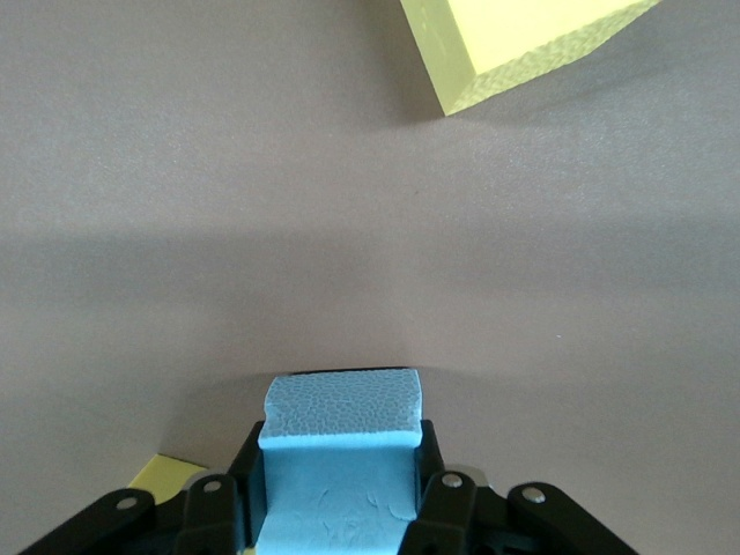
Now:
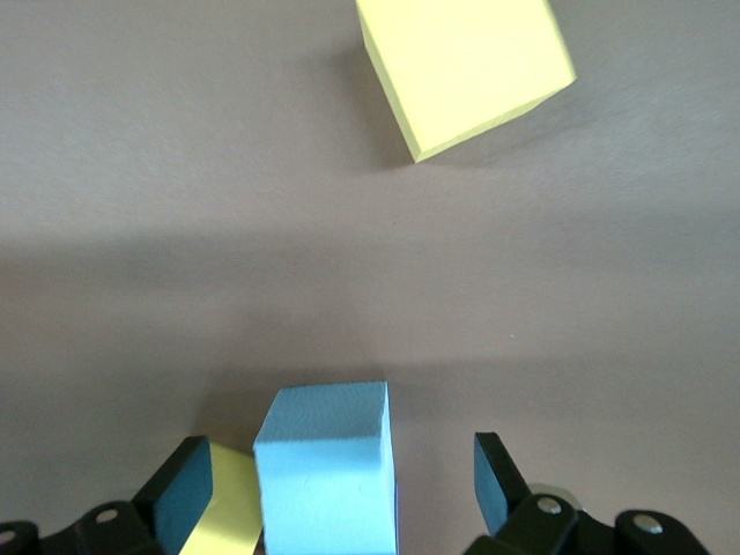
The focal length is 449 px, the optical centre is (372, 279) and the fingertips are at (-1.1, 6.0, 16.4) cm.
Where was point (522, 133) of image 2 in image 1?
[578, 83]
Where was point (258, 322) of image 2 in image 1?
[242, 315]
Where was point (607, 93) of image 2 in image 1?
[687, 33]
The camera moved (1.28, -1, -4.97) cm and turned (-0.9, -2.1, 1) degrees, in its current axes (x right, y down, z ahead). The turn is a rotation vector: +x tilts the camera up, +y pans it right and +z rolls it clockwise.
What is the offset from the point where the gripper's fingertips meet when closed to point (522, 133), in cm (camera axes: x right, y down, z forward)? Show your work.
Same point in image 1: (578, 83)
Lens distortion: small
With the camera's turn undone = (578, 83) rotated by (0.9, 2.1, -1) degrees = (596, 67)
Disparity in x = 596 - 522 = 74 px
Pixels from centre = 596 - 372 = 224 px
Depth = (focal length * move right - pixels from centre * move ahead) / disparity = (449 * 1.28 - 224 * (-4.97)) / 74 = (574.72 - (-1113.28)) / 74 = 1688 / 74 = 22.8 cm
Right of the camera = (x - centre x) * depth / focal length = (522 - 372) * 22.8 / 449 = 7.6 cm
Down from the camera = (y - centre y) * depth / focal length = (133 - 279) * 22.8 / 449 = -7.4 cm
From the fingertips = (right, down, depth) - fingertips = (7.6, -7.4, 22.8) - (-1.1, 6.0, 16.4) = (8.7, -13.4, 6.4) cm
Between the fingers? no
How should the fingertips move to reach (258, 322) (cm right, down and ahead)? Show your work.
Same point in image 1: (242, 315)
Lens distortion: small
With the camera's turn undone = (242, 315) rotated by (0.9, 2.1, -1) degrees = (260, 310)
Disparity in y = 310 - 322 = -12 px
Pixels from centre = 310 - 279 = 31 px
Depth = (focal length * move down - pixels from centre * move ahead) / disparity = (449 * (-1) - 31 * (-4.97)) / (-12) = (-449 - (-154.07)) / (-12) = -294.93 / (-12) = 24.6 cm
Right of the camera = (x - centre x) * depth / focal length = (258 - 372) * 24.6 / 449 = -6.2 cm
Down from the camera = (y - centre y) * depth / focal length = (322 - 279) * 24.6 / 449 = 2.4 cm
From the fingertips = (right, down, depth) - fingertips = (-6.2, 2.4, 24.6) - (-1.1, 6.0, 16.4) = (-5.1, -3.6, 8.2) cm
Between the fingers? no
